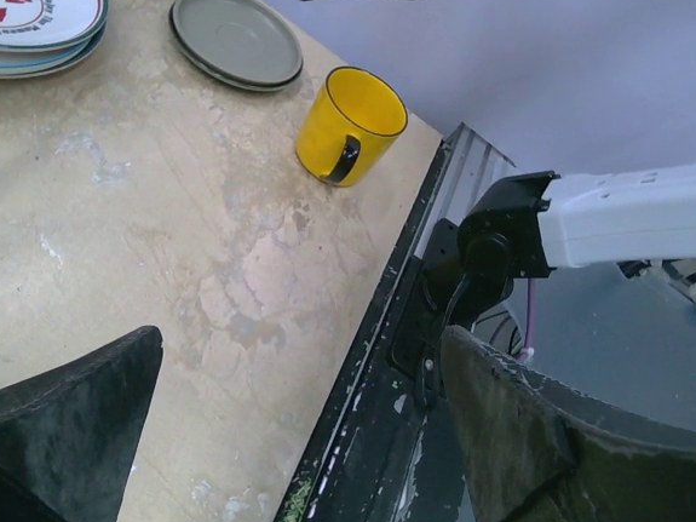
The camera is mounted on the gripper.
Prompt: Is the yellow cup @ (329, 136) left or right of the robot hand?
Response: right

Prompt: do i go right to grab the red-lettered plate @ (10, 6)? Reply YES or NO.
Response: NO

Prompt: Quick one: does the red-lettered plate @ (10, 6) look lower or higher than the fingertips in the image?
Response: higher

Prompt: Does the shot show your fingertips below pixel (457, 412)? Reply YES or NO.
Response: NO

